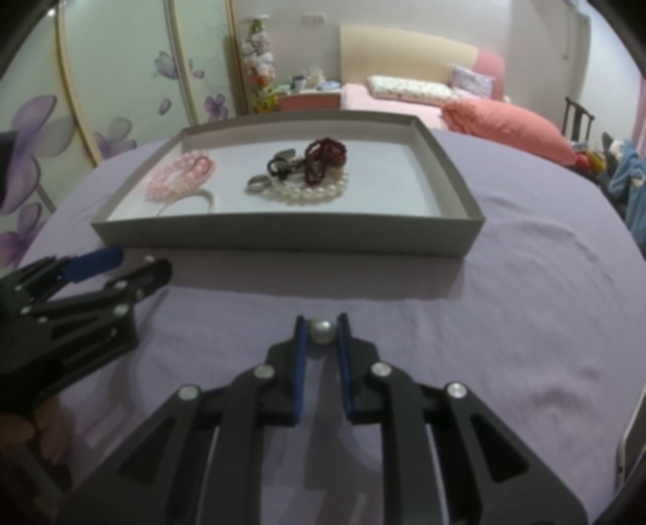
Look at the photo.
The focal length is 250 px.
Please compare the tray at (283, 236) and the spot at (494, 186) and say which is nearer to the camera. the tray at (283, 236)
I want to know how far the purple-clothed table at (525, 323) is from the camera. 4.5 inches
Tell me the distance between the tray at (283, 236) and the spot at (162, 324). 3.8 inches
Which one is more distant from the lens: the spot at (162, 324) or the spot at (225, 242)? the spot at (225, 242)
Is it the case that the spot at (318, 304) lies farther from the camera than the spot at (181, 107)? nope
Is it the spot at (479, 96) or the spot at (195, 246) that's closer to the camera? the spot at (195, 246)
